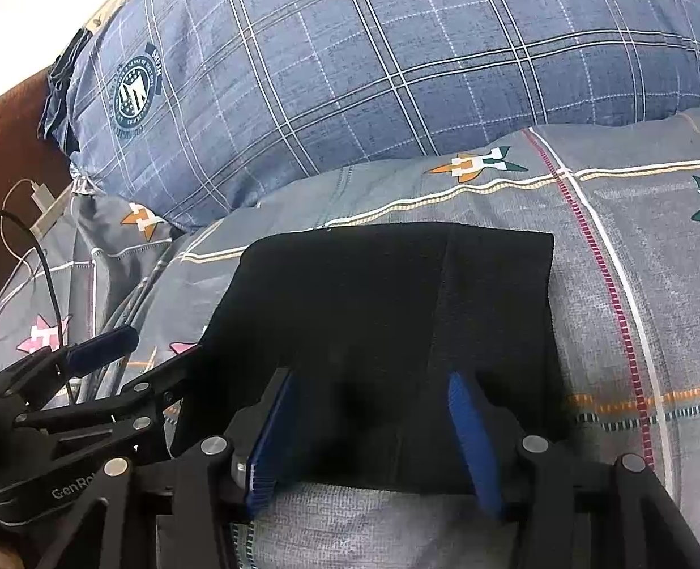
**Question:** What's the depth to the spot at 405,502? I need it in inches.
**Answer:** around 5.8 in

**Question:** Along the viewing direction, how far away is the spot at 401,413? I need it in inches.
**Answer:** around 5.3 in

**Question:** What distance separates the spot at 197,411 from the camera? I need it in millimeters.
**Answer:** around 181 mm

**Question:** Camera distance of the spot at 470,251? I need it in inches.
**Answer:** around 6.4 in

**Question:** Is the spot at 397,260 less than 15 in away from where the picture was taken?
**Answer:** yep

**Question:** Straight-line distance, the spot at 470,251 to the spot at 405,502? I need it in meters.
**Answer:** around 0.129 m

